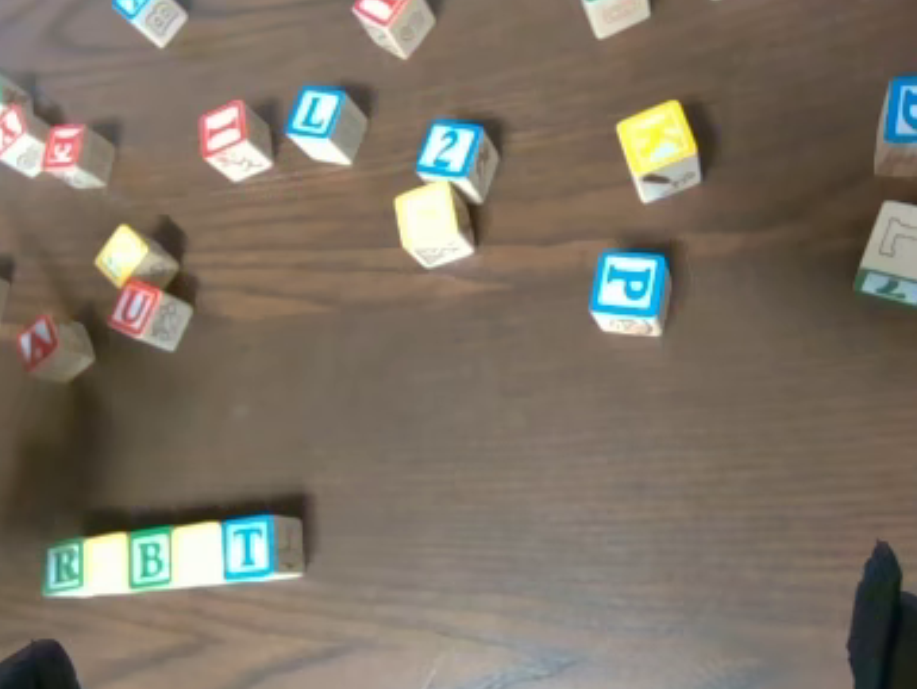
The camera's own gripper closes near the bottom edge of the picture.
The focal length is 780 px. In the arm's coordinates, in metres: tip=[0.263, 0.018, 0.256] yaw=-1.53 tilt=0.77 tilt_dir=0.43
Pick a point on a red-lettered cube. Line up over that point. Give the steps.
Red-lettered cube: pixel (151, 318)
Spot straight below the gripper: (658, 636)
Offset right in the picture ≈ -0.267 m
Offset up in the picture ≈ 0.169 m
Picture right, in the arm's axes = (cos(yaw), sin(yaw)) = (cos(-1.53), sin(-1.53)) = (0.041, -0.999)
Picture up, in the arm's axes = (-sin(yaw), cos(yaw)) = (0.999, 0.041)
Move = offset right × picture right + offset up × picture up = -0.267 × (0.041, -0.999) + 0.169 × (0.999, 0.041) = (0.158, 0.274) m
Goal = tip + move = (0.263, 0.018) + (0.158, 0.274) = (0.421, 0.292) m
Length of the move = √(0.158² + 0.274²) = 0.316 m
Lined up to begin with (within 0.02 m)? 0.316 ≥ 0.02, so no
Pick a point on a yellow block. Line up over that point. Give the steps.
Yellow block: pixel (653, 134)
Spot straight below the gripper: (658, 636)
Offset right in the picture ≈ 0.016 m
Offset up in the picture ≈ 0.221 m
Picture right, in the arm's axes = (cos(yaw), sin(yaw)) = (cos(-1.53), sin(-1.53)) = (0.041, -0.999)
Picture up, in the arm's axes = (-sin(yaw), cos(yaw)) = (0.999, 0.041)
Move = offset right × picture right + offset up × picture up = 0.016 × (0.041, -0.999) + 0.221 × (0.999, 0.041) = (0.221, -0.007) m
Goal = tip + move = (0.263, 0.018) + (0.221, -0.007) = (0.484, 0.011) m
Length of the move = √(0.221² + (-0.007)²) = 0.221 m
Lined up to begin with (within 0.02 m)? 0.221 ≥ 0.02, so no
